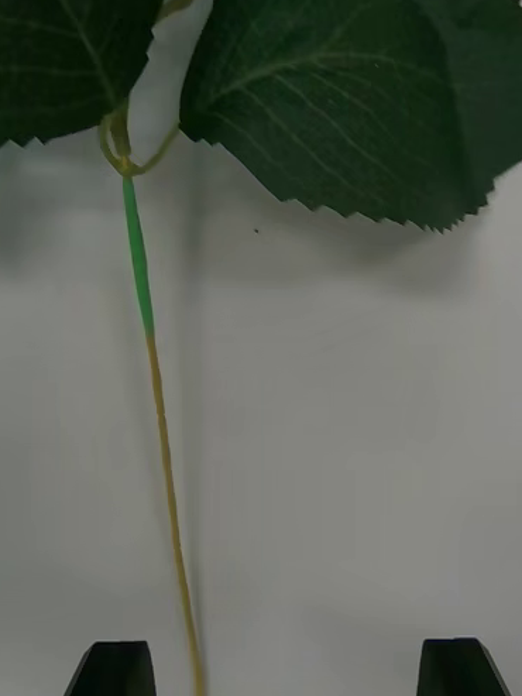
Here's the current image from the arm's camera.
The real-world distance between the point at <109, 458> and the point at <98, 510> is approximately 2.2 centimetres.
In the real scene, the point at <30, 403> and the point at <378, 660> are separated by 15.6 centimetres, point to point.
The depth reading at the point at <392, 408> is 17.7 centimetres.
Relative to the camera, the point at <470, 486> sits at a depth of 17.6 centimetres.
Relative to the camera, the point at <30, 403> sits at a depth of 20.1 centimetres.
